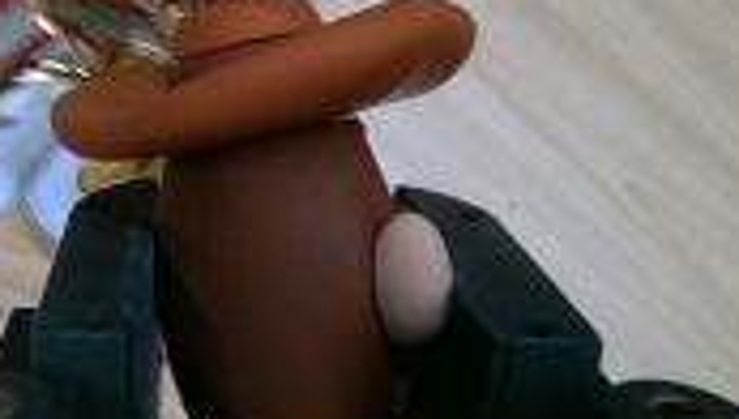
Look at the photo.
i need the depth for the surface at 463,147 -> 385 mm.
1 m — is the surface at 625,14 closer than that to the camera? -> Yep.
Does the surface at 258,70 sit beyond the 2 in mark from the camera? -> Yep.
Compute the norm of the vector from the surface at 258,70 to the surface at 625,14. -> 359 mm.
